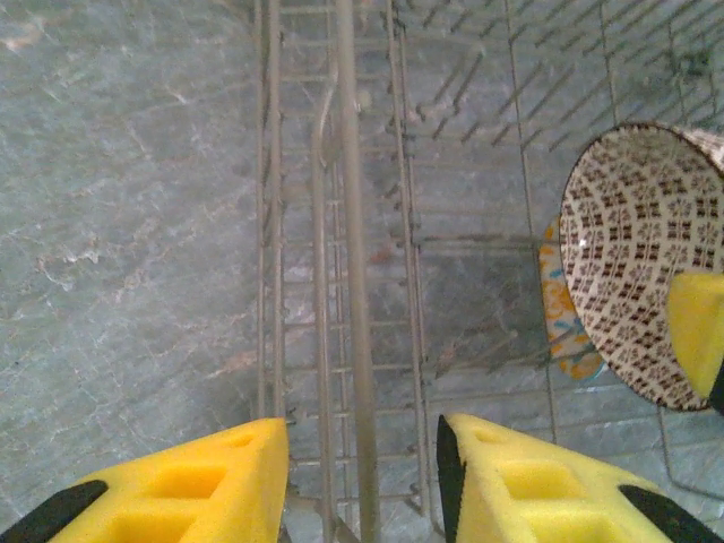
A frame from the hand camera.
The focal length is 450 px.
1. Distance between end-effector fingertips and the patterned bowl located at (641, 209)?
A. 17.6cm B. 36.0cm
A. 17.6cm
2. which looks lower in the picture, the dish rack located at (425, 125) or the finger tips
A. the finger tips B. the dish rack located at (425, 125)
A. the finger tips
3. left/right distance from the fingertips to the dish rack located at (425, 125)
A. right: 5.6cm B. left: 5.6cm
A. right: 5.6cm
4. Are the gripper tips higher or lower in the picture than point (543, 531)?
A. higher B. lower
A. higher
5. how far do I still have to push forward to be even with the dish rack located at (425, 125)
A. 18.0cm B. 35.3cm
B. 35.3cm
